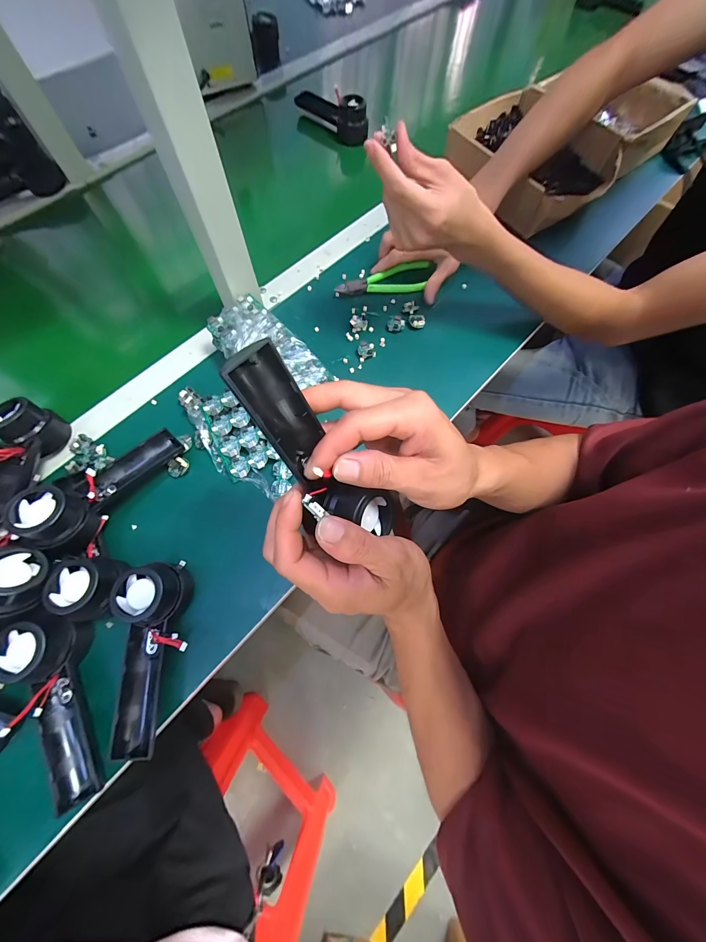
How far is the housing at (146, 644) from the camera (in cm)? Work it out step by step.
Edges: (149, 563), (149, 758)
Physical size across the view ≈ 18.3 cm
Apparent size = 758 − 563 = 195 px
Focal length ≈ 320 px
Distance from the camera = focal length × physical size ÷ apparent size = 320 × 18.3 ÷ 195 = 30.0 cm
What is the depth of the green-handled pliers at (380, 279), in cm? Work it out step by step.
Edges: (335, 294), (426, 280)
Physical size across the view ≈ 14.0 cm
Apparent size = √((426 − 335)² + (294 − 280)²) = 92 px
Distance from the camera = focal length × physical size ÷ apparent size = 320 × 14.0 ÷ 92 = 48.7 cm
